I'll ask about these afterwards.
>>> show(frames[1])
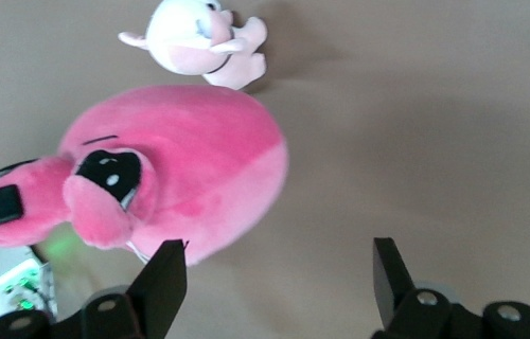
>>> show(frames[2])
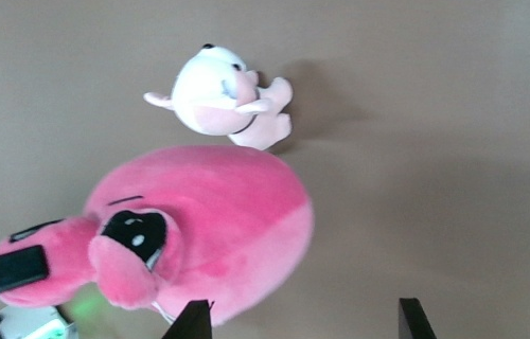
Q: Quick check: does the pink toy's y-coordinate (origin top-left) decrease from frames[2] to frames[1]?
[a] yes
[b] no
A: [a] yes
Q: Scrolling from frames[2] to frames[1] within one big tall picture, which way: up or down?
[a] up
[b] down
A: [b] down
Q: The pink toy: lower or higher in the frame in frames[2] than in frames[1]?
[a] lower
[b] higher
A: [a] lower
